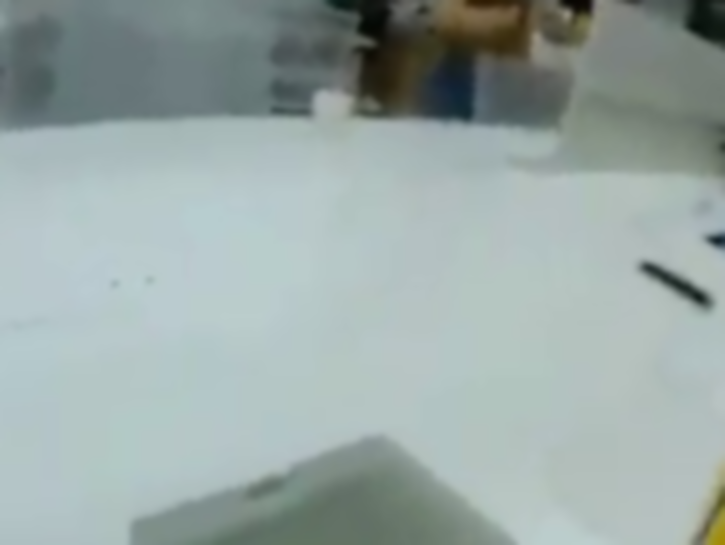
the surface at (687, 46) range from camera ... 1.180 meters.
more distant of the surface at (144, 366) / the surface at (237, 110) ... The surface at (237, 110).
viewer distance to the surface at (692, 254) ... 0.814 meters.
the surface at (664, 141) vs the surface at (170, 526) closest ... The surface at (170, 526).
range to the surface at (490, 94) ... 1.522 meters.
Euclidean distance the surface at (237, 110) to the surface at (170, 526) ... 1.055 meters.
